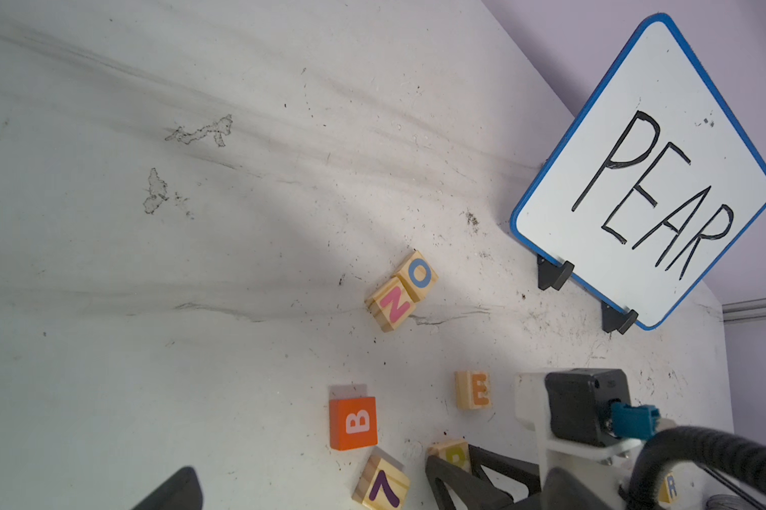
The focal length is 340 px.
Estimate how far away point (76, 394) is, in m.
0.168
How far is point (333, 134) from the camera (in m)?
0.285
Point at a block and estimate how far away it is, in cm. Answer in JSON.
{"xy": [382, 485], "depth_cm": 22.7}
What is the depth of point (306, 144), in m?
0.268
